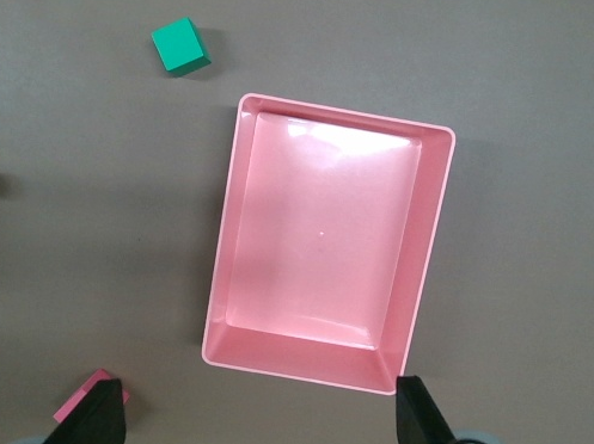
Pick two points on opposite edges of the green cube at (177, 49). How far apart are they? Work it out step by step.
Real size: about 5.3 cm
Opposite edges: (160, 57), (200, 39)
Apparent size = sqrt((200 - 160)^2 + (57 - 39)^2) = 44 px
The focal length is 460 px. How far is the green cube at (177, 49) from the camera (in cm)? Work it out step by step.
Depth = focal length * real size / apparent size = 460 * 5.3 / 44 = 55.4 cm
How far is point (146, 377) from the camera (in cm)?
66.4
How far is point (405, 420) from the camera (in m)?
0.136
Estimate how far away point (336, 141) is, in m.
0.604
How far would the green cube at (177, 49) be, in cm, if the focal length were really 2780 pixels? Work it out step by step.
Depth = focal length * real size / apparent size = 2780 * 5.3 / 44 = 334.9 cm
